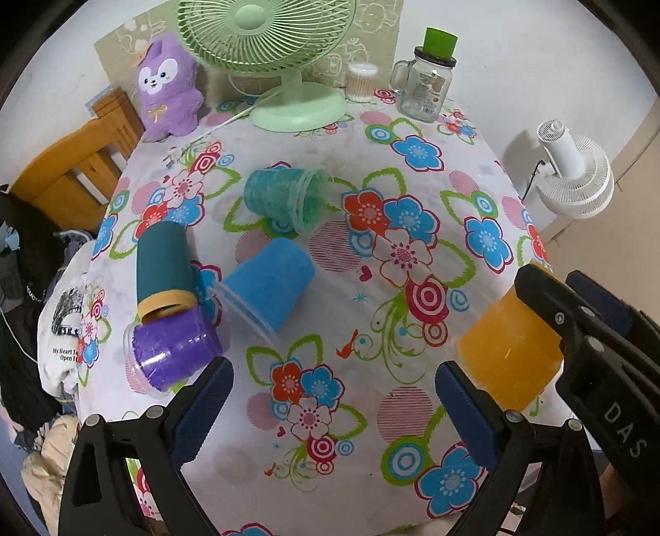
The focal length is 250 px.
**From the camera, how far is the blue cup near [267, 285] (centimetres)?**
19.7 centimetres

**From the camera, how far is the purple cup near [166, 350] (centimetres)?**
17.4 centimetres

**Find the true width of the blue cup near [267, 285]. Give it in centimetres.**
5.6 centimetres

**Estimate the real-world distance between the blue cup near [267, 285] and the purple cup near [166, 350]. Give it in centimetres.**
10.5 centimetres

